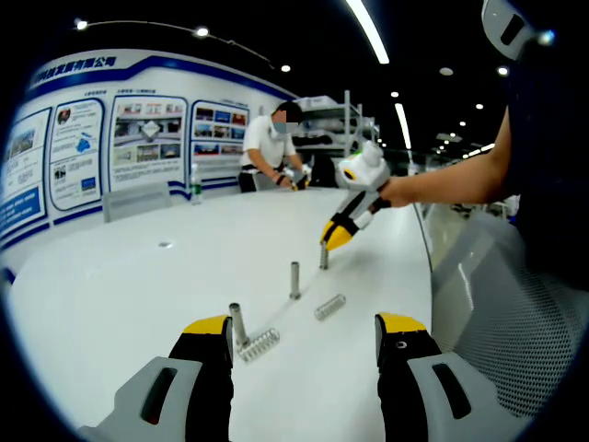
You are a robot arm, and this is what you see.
Query: Please report the distance between the lens and the spot at <421, 311>. I need it in cm.
Result: Around 23.0 cm
Query: How far back from the lens is the spot at <208, 227>, in cm?
Result: Around 59.1 cm
Query: Give me the depth of the spot at <286, 224>. I need it in cm.
Result: Around 64.6 cm
Query: Could you tell me how far apart the spot at <225, 165> and the spot at <333, 272> really are, in cm?
Result: Around 255.4 cm
Query: Which has more distance from the camera: the spot at <442, 173> or the spot at <225, 165>?
Result: The spot at <225, 165>
Query: depth of the spot at <333, 272> relative to the spot at <329, 311>, how much more
I need it in cm.
Result: Around 11.1 cm
Query: Find the distance between the spot at <442, 173> and the spot at <286, 224>. I need it in cm.
Result: Around 48.5 cm
